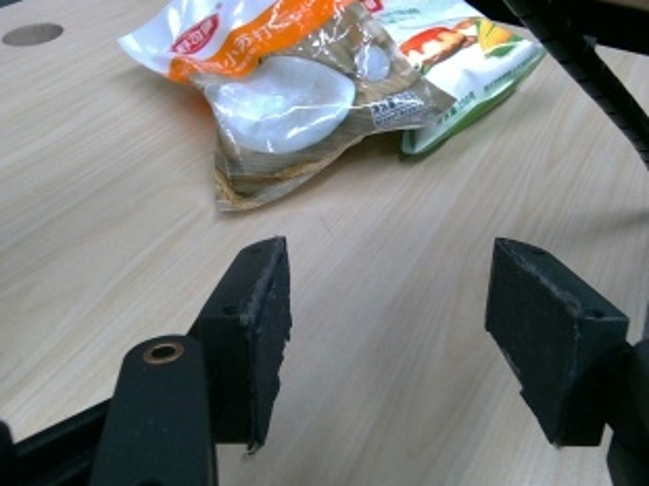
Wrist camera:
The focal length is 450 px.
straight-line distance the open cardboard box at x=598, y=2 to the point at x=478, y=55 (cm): not in frame
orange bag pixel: x=295, y=82
